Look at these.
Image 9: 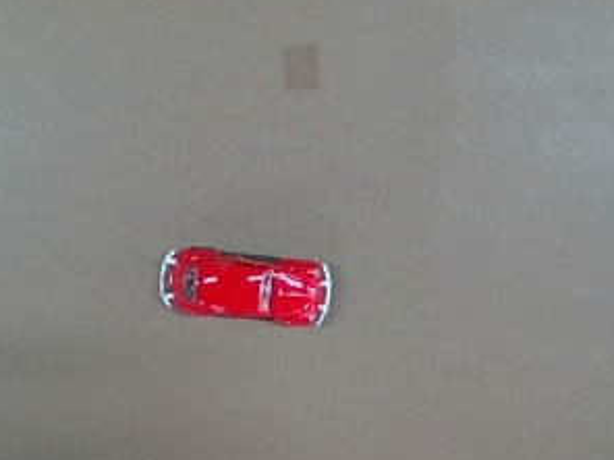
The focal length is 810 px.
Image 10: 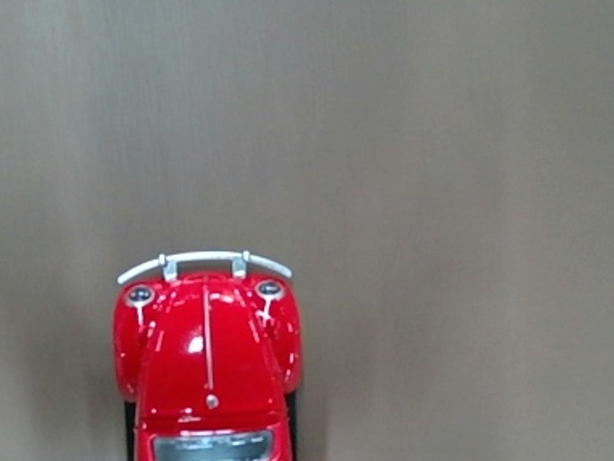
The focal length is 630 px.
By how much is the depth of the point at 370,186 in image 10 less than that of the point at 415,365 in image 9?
39.6 centimeters

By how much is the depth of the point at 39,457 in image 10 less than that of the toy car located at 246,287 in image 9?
38.9 centimeters

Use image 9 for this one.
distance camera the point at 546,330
Around 56.0 centimeters

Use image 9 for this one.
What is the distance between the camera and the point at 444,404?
Around 56.4 centimeters

